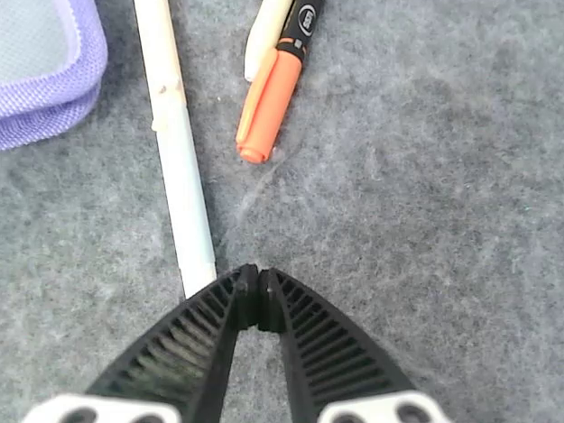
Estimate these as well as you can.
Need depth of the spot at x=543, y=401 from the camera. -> The camera is 13.5 cm from the spot at x=543, y=401.
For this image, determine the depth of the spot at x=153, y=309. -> Estimated at 13.8 cm.
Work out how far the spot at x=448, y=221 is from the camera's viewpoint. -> The spot at x=448, y=221 sits about 14.4 cm away.
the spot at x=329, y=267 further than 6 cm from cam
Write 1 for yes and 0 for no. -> 1
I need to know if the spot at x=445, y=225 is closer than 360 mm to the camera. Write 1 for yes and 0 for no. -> 1
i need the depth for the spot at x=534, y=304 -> I'd say 14.0 cm.
